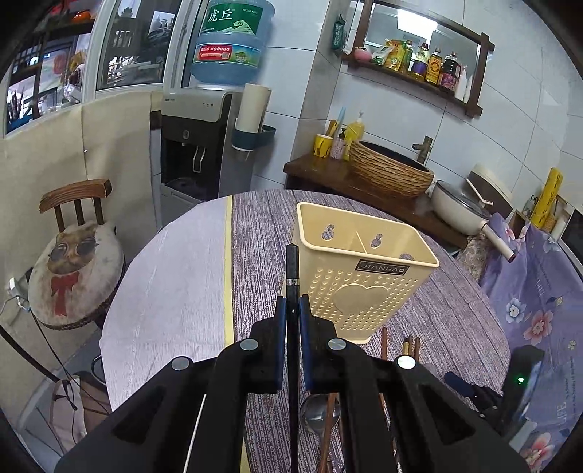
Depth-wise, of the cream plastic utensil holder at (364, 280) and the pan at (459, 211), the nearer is the cream plastic utensil holder.
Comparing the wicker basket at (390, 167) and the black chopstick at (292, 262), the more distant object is the wicker basket.
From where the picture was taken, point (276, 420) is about 175 mm away.
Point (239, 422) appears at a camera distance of 42 mm.
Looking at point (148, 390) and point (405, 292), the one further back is point (405, 292).
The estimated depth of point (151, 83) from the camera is 572 mm.
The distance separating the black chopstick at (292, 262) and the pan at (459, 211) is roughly 810 mm.
